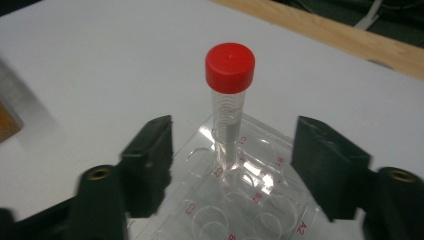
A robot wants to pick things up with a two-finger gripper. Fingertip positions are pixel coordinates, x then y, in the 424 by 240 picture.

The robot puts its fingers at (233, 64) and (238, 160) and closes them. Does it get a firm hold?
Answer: Yes

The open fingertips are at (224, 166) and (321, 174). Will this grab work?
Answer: No

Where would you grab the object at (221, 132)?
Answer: [[187, 104], [271, 104]]

